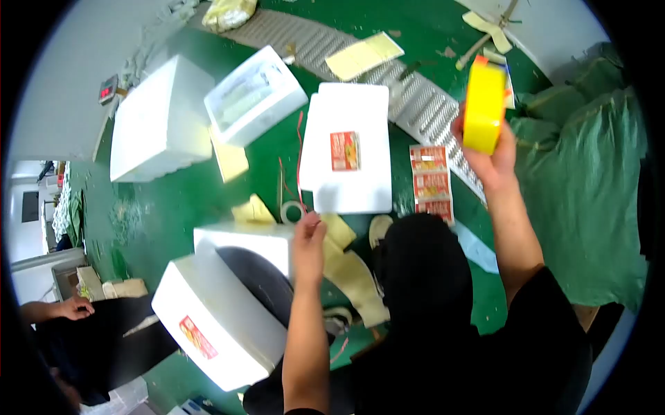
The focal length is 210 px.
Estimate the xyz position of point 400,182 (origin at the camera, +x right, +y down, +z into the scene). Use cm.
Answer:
(25.1, -9.1, 73.1)

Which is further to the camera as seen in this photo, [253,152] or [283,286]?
[253,152]

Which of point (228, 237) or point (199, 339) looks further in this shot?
point (228, 237)

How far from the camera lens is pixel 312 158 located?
695 mm

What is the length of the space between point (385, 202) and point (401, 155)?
18.9 cm

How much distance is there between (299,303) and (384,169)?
474 millimetres

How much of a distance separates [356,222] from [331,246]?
0.414 ft

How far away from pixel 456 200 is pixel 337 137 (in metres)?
0.497

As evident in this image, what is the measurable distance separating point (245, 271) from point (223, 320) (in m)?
0.160

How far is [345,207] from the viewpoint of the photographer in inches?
27.47

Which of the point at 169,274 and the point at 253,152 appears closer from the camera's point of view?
the point at 169,274

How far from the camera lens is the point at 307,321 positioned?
0.345 meters

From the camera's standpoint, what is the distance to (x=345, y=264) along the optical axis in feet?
2.383

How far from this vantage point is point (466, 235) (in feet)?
2.304

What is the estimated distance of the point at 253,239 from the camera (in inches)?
22.40

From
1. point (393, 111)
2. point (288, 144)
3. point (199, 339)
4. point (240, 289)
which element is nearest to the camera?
point (199, 339)

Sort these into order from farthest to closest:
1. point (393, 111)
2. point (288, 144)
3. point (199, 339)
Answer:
point (288, 144), point (393, 111), point (199, 339)

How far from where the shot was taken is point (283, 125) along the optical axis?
30.94 inches

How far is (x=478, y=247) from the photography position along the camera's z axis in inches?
26.95

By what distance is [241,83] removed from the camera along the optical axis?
64.8 cm

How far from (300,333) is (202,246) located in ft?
1.376

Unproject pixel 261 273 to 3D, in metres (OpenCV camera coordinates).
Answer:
(-0.188, 0.180, 0.541)

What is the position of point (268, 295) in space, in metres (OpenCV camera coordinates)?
(-0.167, 0.240, 0.531)
